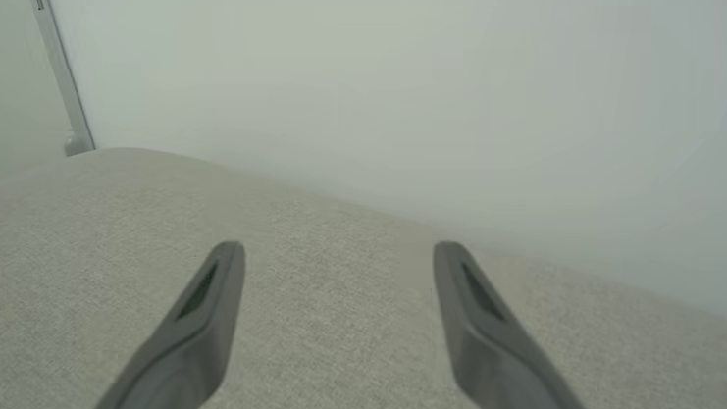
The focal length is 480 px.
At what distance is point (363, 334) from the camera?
28.5 cm

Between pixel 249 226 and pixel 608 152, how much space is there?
0.34m

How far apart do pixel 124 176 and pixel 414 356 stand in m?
0.38

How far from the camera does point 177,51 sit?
70.4 centimetres

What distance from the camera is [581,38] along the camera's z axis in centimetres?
43.5

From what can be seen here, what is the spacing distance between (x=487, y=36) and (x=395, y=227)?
0.685 ft

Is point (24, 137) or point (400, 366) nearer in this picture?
point (400, 366)

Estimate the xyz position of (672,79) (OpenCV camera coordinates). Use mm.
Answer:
(256, -103, 413)

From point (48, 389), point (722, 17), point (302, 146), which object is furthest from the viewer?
point (302, 146)

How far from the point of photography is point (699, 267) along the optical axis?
460 millimetres

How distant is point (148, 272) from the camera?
335 mm

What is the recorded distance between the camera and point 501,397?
7.4cm

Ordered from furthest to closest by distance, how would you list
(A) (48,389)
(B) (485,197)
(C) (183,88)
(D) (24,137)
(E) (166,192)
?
1. (D) (24,137)
2. (C) (183,88)
3. (B) (485,197)
4. (E) (166,192)
5. (A) (48,389)

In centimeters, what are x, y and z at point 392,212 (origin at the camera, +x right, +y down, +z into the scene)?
(3.7, 1.0, 61.7)

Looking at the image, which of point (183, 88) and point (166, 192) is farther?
point (183, 88)

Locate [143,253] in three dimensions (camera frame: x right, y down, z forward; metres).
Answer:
(-0.168, 0.037, 0.356)

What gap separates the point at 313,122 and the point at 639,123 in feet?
1.19

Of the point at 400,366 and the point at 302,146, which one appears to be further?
the point at 302,146

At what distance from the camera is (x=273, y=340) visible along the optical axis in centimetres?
27.8

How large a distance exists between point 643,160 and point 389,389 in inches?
13.42

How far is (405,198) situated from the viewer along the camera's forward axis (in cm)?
59.9

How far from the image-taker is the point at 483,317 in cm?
8.5

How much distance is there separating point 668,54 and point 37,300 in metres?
0.52
